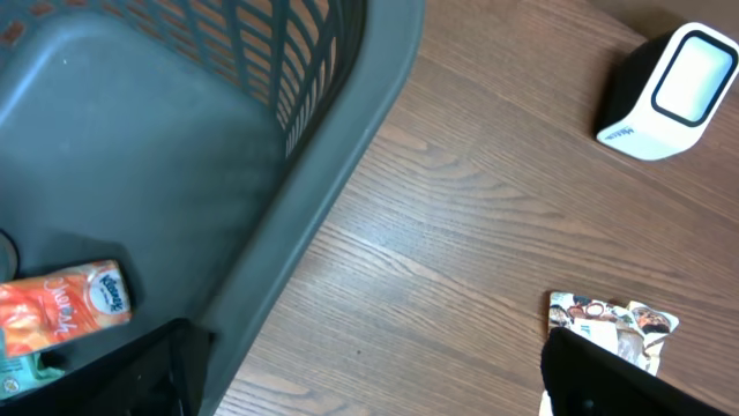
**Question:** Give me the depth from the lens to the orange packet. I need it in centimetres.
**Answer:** 27.7

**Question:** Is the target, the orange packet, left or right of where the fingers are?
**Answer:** left

